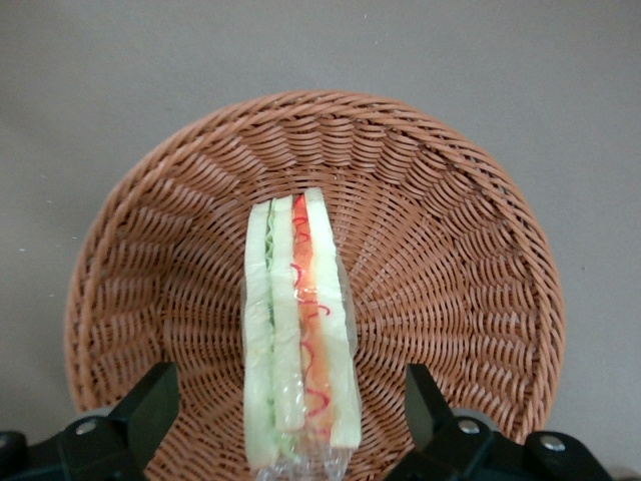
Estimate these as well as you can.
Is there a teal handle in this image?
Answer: No
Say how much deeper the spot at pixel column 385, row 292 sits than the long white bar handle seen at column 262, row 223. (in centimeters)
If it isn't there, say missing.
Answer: missing
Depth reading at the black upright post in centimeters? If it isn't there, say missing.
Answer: missing
